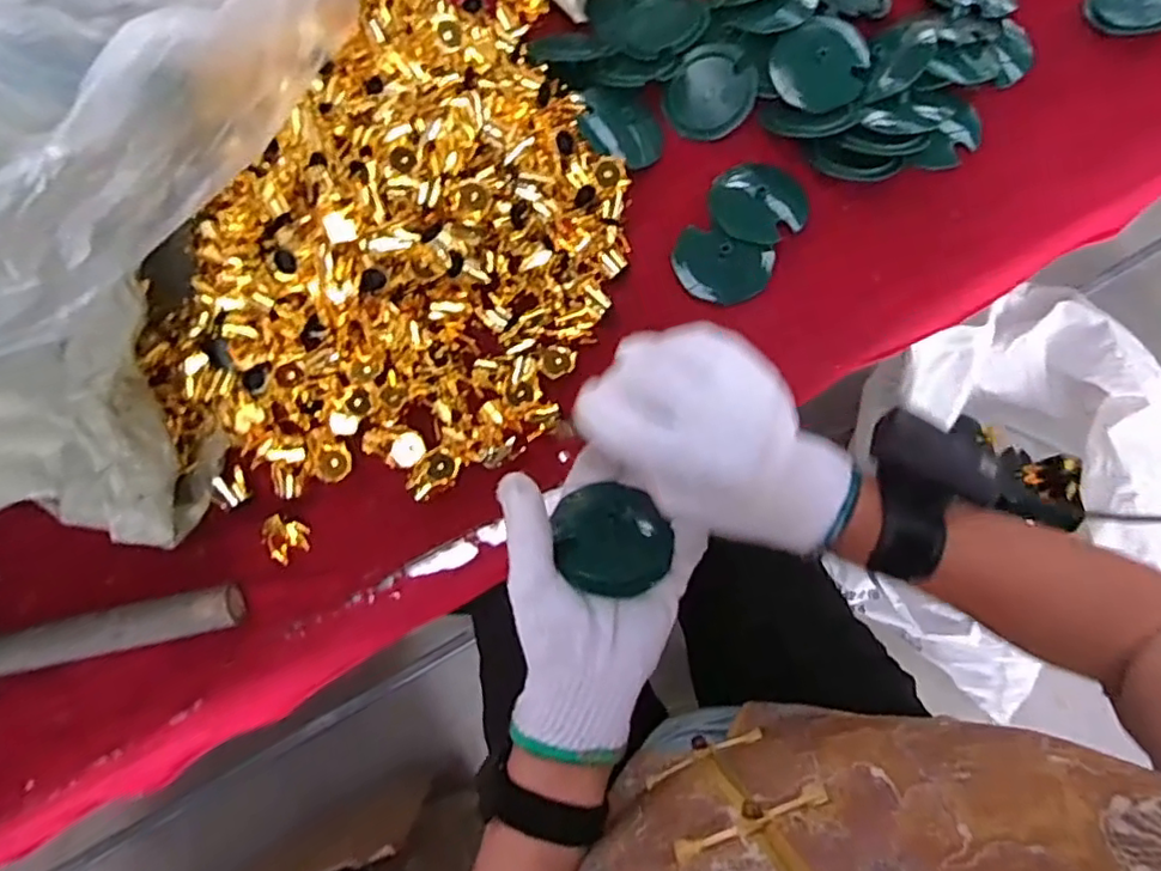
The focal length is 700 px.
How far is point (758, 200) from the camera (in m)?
0.541
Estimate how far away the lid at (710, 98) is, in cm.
56.6
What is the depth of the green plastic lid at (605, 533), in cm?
44.2
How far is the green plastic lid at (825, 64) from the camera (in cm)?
57.9
